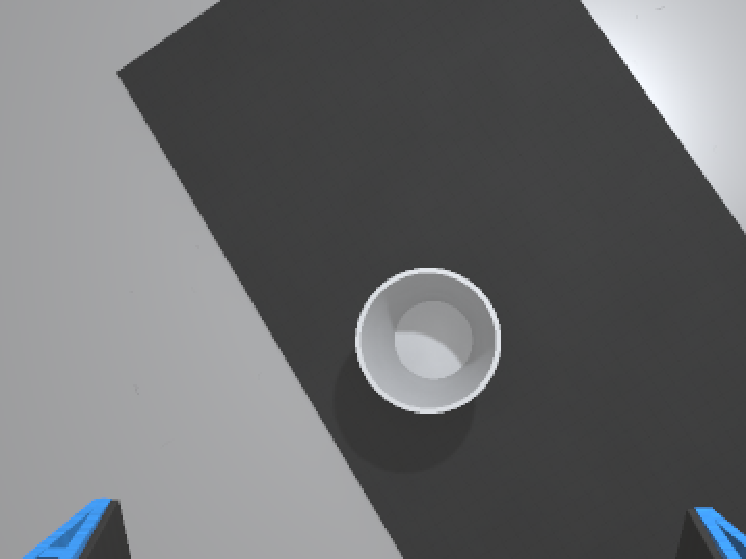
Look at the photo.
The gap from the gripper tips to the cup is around 36 centimetres.
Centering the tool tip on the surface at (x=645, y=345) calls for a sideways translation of 17 centimetres right.
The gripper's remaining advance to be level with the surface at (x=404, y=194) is 38 centimetres.
